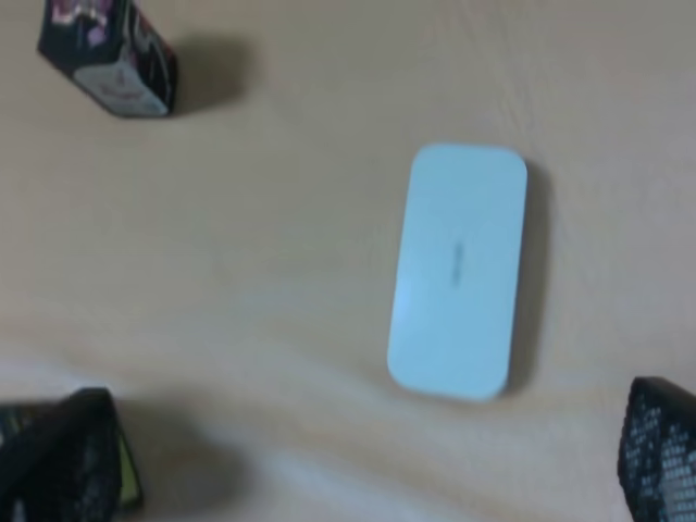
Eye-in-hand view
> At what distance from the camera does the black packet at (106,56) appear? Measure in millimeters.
About 348 millimeters
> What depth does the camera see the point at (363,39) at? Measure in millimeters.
About 408 millimeters
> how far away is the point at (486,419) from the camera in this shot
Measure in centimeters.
About 35.4 centimeters
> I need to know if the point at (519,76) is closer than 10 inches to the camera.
No
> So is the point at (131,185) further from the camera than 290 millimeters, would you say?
Yes
